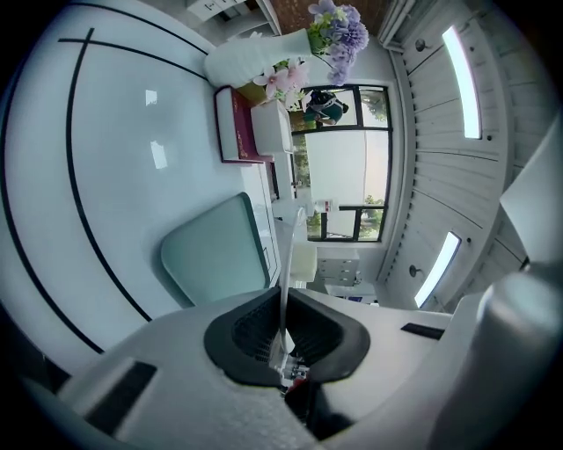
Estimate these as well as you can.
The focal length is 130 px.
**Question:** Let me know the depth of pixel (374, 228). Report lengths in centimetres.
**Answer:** 296.6 cm

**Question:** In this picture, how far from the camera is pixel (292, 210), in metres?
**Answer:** 2.583 m

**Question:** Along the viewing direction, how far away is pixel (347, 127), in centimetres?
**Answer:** 218.8 cm

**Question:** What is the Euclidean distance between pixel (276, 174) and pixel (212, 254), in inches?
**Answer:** 103.9 in

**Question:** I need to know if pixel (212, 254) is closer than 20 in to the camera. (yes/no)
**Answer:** Yes

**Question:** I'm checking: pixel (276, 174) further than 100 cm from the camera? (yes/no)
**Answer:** Yes

